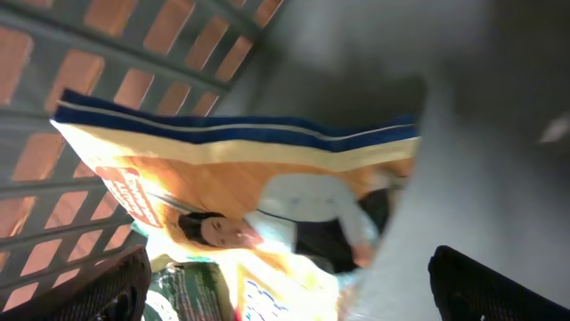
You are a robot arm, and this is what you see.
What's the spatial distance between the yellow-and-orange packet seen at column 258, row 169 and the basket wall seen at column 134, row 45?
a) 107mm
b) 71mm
b)

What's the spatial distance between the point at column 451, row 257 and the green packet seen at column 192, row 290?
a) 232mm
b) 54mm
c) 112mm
c)

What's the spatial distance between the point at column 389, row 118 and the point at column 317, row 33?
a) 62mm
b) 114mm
a)

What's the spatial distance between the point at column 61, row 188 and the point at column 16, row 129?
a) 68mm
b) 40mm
b)

